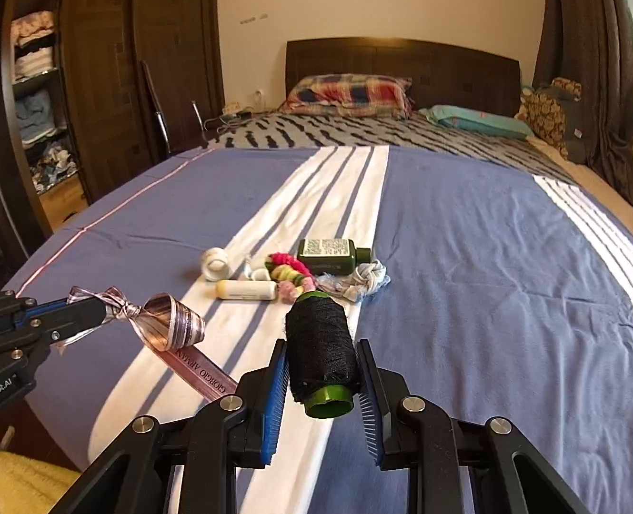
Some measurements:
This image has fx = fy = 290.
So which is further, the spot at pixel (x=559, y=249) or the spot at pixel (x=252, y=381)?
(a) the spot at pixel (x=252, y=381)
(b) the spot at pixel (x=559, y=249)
(b) the spot at pixel (x=559, y=249)
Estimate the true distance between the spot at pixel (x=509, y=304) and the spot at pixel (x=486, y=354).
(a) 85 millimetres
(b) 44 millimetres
(a) 85 millimetres
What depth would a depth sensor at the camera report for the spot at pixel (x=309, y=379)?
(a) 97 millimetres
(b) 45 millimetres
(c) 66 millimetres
(a) 97 millimetres
